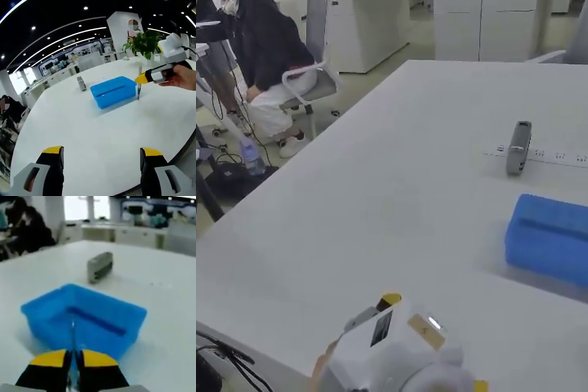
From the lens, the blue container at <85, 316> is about 0.3 metres away.
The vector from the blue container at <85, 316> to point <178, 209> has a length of 5.6 metres.
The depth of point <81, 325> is 0.3 metres.
